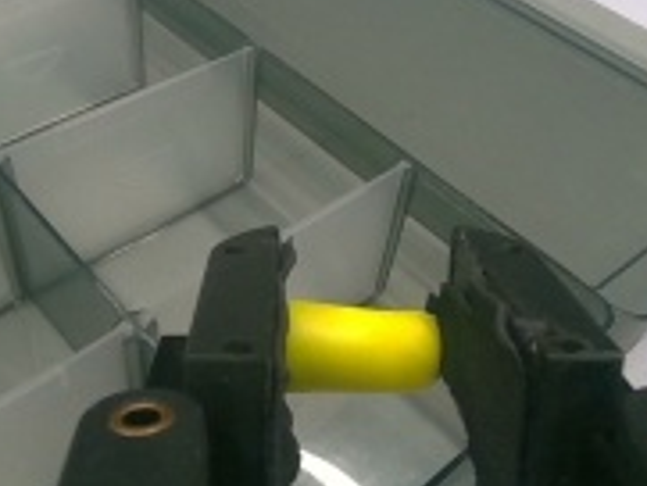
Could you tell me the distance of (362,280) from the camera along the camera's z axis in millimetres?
169

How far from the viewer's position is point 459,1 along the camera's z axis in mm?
273

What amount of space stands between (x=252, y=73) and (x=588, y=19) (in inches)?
5.73

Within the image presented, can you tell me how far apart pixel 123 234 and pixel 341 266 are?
0.184 feet

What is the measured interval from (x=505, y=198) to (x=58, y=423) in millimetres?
132

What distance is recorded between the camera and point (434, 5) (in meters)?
0.270

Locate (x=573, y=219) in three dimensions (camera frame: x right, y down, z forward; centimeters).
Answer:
(6.5, -0.6, 20.5)

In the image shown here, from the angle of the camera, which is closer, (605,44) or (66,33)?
(66,33)

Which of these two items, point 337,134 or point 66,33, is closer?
point 337,134

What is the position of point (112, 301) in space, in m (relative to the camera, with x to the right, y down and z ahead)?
(-0.033, 0.009, 0.119)

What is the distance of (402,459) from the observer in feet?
0.507

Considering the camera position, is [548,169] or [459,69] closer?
[548,169]

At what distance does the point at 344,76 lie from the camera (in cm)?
23.6

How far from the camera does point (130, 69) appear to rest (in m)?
0.217

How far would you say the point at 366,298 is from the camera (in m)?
0.177

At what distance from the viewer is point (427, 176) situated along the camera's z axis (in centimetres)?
15.2

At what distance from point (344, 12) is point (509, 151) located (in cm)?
7.9

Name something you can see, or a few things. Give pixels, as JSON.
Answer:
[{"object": "yellow earplug", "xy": [355, 348]}]
